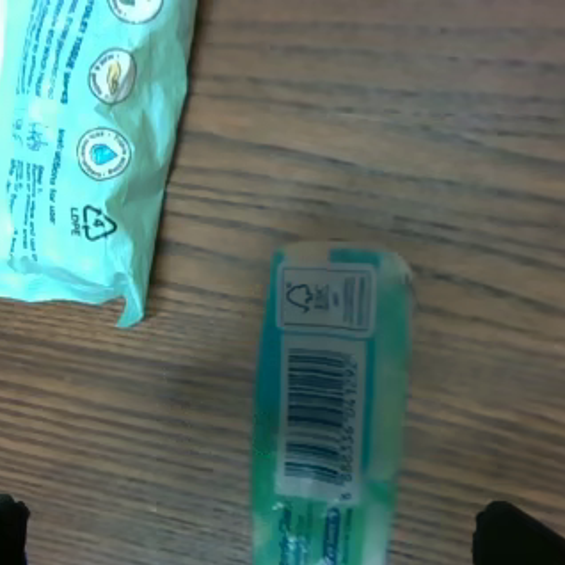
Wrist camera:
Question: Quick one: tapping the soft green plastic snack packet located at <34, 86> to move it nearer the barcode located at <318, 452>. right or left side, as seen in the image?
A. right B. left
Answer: B.

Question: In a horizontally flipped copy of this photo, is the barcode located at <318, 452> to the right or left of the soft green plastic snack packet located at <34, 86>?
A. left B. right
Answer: A.

